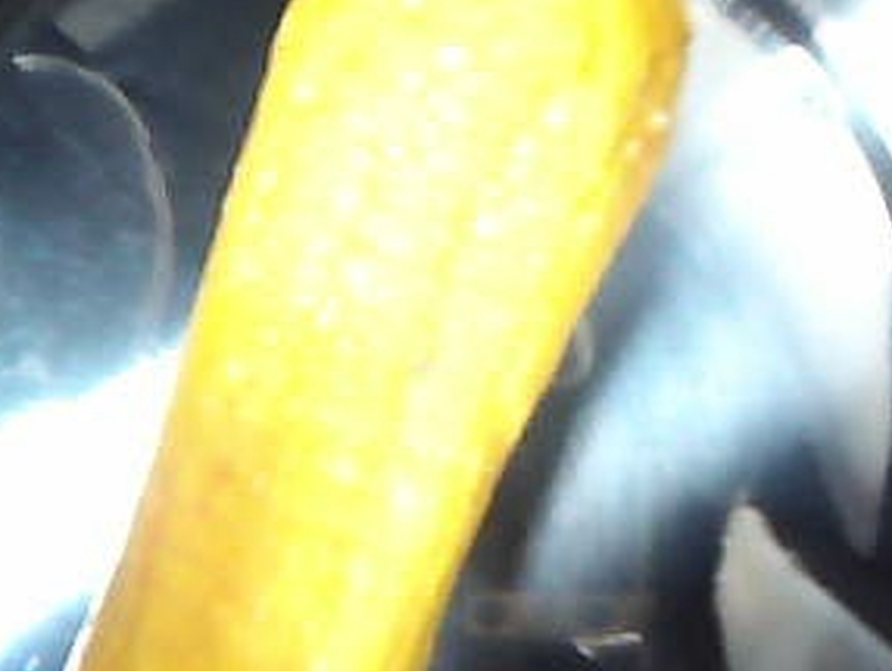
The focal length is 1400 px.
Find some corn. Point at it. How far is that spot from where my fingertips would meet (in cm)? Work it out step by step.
Where the fingertips would meet: pixel (351, 538), depth ≈ 13.4 cm
Corn: pixel (463, 117), depth ≈ 12.2 cm
Ahead = object depth - fingertip depth = 12.2 - 13.4 = -1.2 cm
Right of the fingertips ≈ 1.0 cm
Down from the fingertips ≈ -3.9 cm
Distance = sqrt(ahead^2 + right^2 + down^2) = sqrt((-1.2)^2 + 1.0^2 + (-3.9)^2) = 4.2 cm
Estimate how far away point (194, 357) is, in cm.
13.1
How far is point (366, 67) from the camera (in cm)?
12.4
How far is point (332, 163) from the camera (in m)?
0.124
